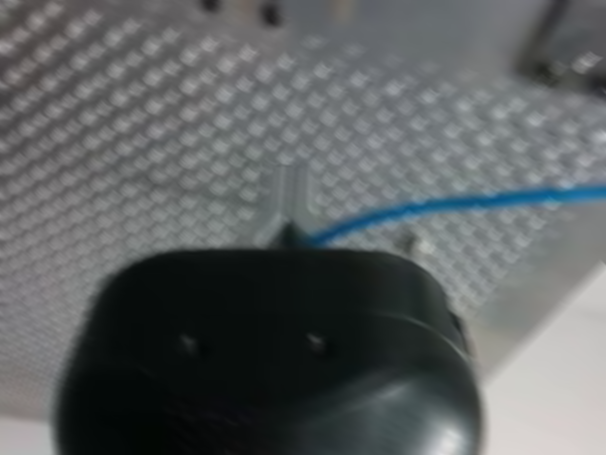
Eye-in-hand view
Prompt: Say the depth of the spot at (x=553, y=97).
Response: 298 millimeters

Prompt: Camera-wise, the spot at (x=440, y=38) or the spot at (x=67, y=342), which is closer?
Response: the spot at (x=440, y=38)

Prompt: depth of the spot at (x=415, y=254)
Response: 401 millimeters

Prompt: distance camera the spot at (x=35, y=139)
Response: 374 millimeters

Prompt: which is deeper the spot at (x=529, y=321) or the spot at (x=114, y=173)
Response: the spot at (x=529, y=321)

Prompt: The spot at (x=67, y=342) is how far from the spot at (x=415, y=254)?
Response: 381 millimeters

